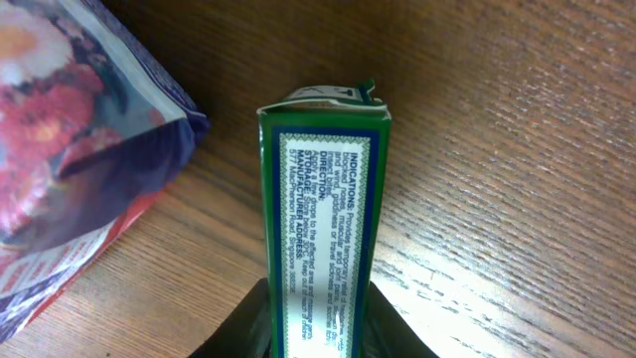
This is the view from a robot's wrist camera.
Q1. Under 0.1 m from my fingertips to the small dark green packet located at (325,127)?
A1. Yep

